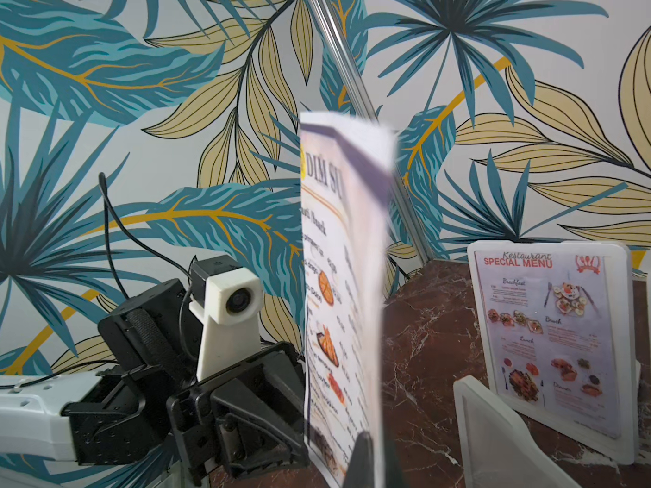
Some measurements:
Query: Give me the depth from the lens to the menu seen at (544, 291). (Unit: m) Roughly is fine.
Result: Approx. 0.34 m
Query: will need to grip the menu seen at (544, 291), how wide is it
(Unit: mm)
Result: Approx. 148 mm
